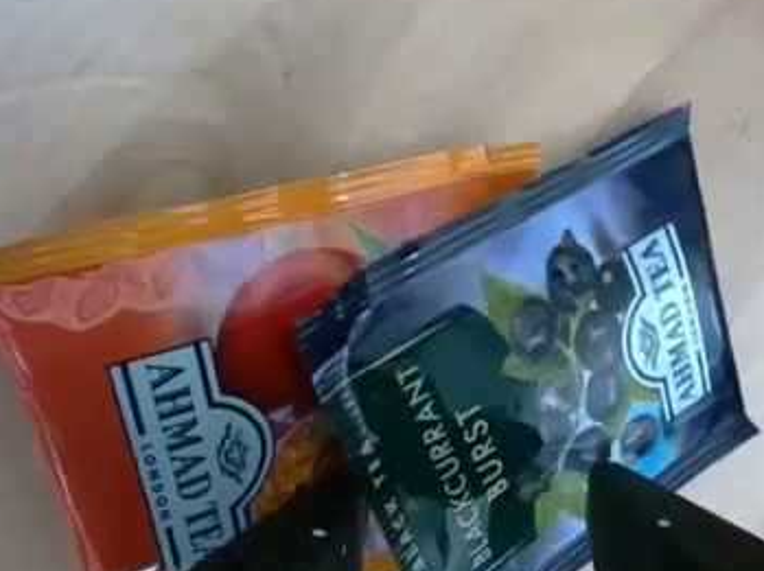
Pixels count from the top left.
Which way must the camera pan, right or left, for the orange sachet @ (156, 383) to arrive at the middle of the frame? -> left
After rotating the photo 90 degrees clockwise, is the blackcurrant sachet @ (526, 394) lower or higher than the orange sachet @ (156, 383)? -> lower
